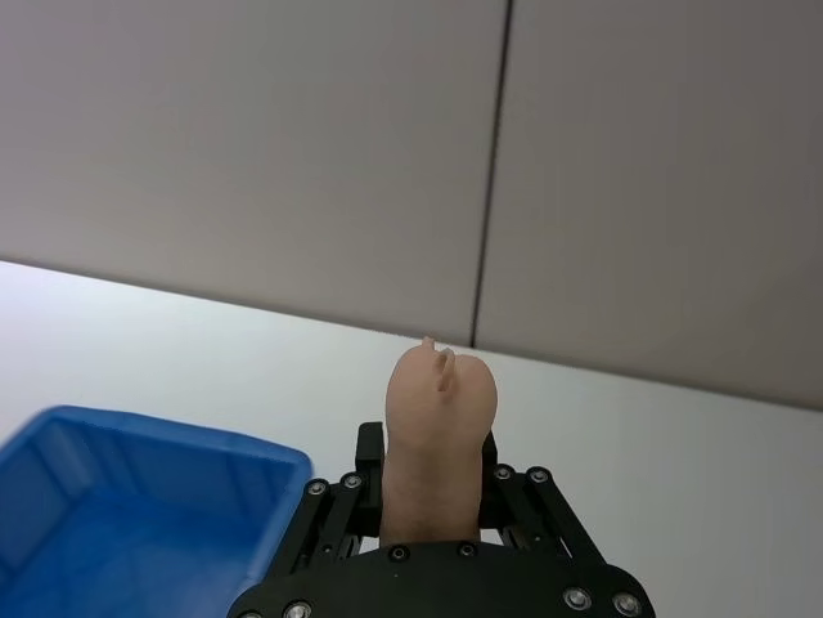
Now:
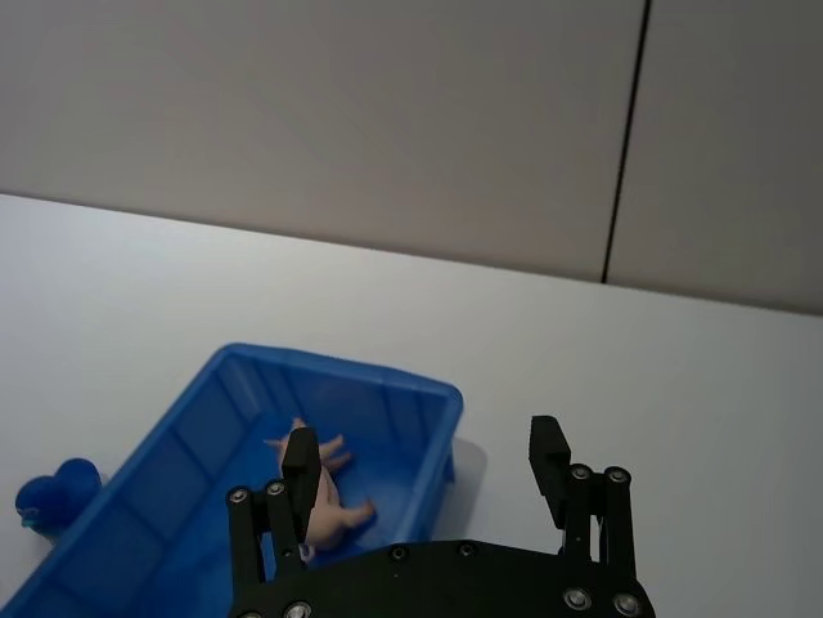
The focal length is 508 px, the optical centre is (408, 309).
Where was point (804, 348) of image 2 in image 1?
[643, 409]
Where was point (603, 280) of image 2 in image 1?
[472, 343]
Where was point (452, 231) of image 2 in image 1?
[326, 289]
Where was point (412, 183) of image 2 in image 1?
[285, 240]
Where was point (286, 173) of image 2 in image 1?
[153, 221]
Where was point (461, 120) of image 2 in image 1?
[333, 181]
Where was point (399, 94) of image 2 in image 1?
[272, 152]
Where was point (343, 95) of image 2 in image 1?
[216, 148]
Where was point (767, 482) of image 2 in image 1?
[609, 540]
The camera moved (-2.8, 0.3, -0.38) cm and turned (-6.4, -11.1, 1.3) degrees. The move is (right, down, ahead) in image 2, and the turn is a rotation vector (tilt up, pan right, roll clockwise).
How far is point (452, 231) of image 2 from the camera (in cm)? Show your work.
In image 1: (326, 289)
Lens distortion: small
Corrected for the turn = (326, 289) rotated by (6.4, 11.1, -1.3) degrees = (424, 233)
Parallax in x = 424 - 452 = -28 px
Pixels from centre = 424 - 408 = 16 px
Depth = (focal length * move right - pixels from centre * move ahead) / parallax = (508 * (-2.8) - 16 * (-0.38)) / (-28) = (-1422.4 - (-6.08)) / (-28) = -1416.32 / (-28) = 50.6 cm
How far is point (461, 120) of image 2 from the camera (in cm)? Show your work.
In image 1: (333, 181)
Lens distortion: small
Corrected for the turn = (333, 181) rotated by (6.4, 11.1, -1.3) degrees = (428, 121)
Parallax in x = 428 - 461 = -33 px
Pixels from centre = 428 - 408 = 20 px
Depth = (focal length * move right - pixels from centre * move ahead) / parallax = (508 * (-2.8) - 20 * (-0.38)) / (-33) = (-1422.4 - (-7.6)) / (-33) = -1414.8 / (-33) = 42.9 cm
